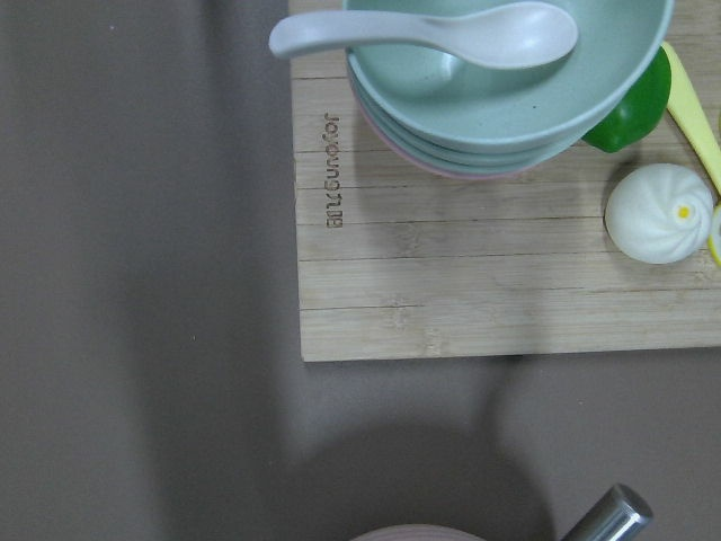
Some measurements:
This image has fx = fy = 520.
**Question:** What's the distance from my viewpoint to point column 104, row 29? Measure in centimeters.
**Answer:** 32.8 cm

**Question:** Need depth of point column 506, row 437 from the camera. Measure in centimeters.
**Answer:** 33.9 cm

**Question:** What's the camera's distance to point column 266, row 126? Measure in centimeters.
**Answer:** 33.0 cm

**Question:** camera to point column 593, row 344 distance pls
Measure in centimeters.
**Answer:** 32.9 cm

**Question:** What's the range from the camera to point column 3, row 407? Measure in centimeters.
**Answer:** 33.6 cm

**Question:** Report the depth value at point column 335, row 268. Measure in centimeters.
**Answer:** 32.3 cm

